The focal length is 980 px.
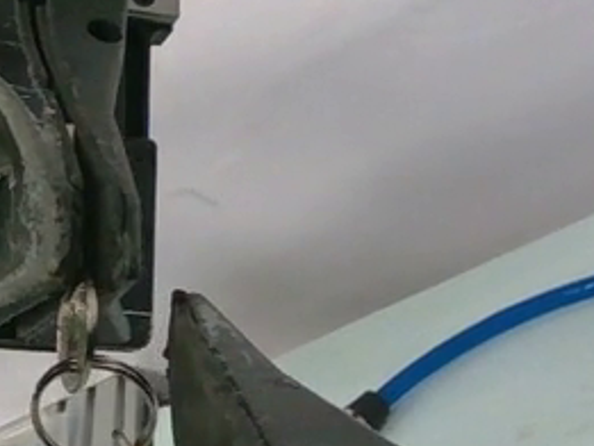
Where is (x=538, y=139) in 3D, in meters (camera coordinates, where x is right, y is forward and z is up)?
(0.170, 0.775, 0.062)

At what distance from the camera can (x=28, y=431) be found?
2.640 feet

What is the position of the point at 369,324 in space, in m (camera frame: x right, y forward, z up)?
(0.047, 0.735, -0.072)

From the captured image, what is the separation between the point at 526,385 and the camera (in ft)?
2.033

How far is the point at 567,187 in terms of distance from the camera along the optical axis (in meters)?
0.796

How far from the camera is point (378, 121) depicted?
75.4 centimetres

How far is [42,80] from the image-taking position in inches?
6.81

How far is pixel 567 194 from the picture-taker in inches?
31.45

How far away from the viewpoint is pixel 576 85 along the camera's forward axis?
0.759 m

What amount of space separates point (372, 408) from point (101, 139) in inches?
19.64

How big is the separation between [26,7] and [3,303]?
7.7 centimetres

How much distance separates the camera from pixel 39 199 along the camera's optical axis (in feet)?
0.465

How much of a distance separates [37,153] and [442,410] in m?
0.515

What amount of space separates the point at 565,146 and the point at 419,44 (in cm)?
13.8
